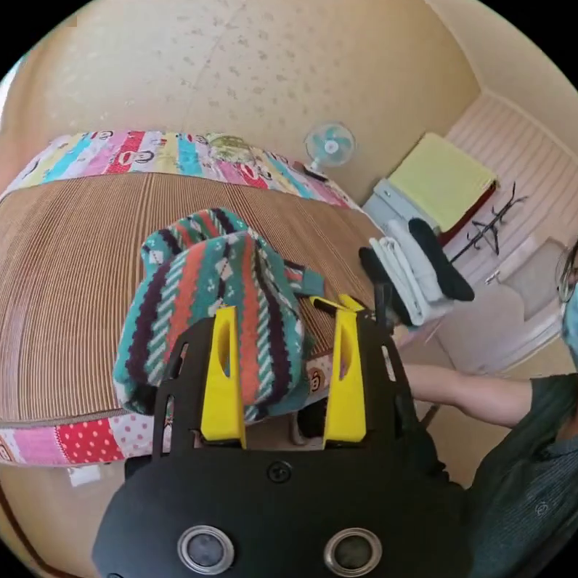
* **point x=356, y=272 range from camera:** 859 mm
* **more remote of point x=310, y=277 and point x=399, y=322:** point x=399, y=322
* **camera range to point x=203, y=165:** 982 mm
